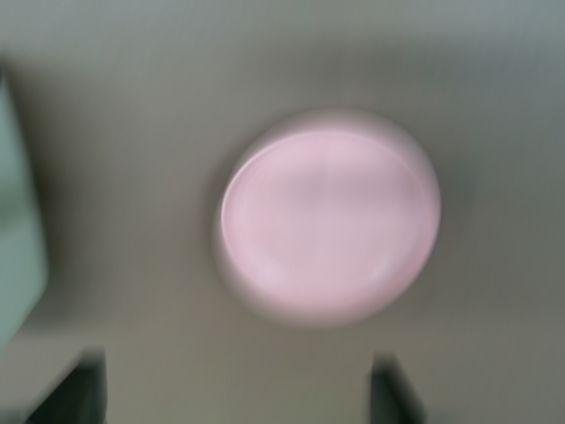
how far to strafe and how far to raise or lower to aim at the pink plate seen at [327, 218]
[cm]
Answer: 6.9 right; 3.6 up
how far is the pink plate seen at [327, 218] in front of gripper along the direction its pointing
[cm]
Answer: 27.0
